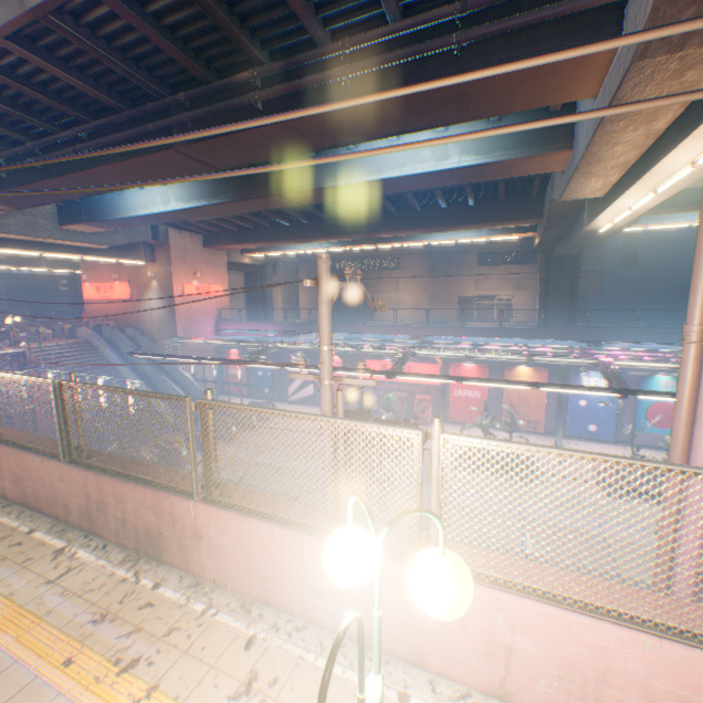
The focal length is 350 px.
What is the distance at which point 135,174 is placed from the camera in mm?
12929

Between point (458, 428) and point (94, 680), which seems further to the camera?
point (458, 428)

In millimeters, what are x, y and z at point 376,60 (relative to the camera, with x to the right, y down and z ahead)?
(550, -6361, 7719)

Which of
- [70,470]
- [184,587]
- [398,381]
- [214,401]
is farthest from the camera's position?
[398,381]

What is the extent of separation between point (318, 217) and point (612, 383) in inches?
846

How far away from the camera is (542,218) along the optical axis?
70.0 ft

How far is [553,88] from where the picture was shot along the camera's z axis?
309 inches

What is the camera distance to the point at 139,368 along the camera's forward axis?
2902 cm

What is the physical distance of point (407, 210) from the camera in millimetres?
24467

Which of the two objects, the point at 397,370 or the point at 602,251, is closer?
the point at 397,370

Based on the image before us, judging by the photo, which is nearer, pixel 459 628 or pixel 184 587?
pixel 459 628

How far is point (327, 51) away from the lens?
813 centimetres

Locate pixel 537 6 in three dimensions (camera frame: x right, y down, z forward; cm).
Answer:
(356, -660, 674)

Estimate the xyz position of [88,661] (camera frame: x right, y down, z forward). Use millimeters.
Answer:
(-2431, 2874, 3290)

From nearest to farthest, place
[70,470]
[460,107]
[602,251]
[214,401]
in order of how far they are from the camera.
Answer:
[214,401] → [70,470] → [460,107] → [602,251]

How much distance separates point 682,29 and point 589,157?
1051cm

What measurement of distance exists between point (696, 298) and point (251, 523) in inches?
218

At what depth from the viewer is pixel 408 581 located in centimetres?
308

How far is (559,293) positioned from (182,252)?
32.2 metres

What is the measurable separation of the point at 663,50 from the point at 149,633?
10342mm

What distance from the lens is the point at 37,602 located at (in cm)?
394

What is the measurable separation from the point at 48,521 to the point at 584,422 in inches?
1023

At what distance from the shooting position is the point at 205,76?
30.7 ft
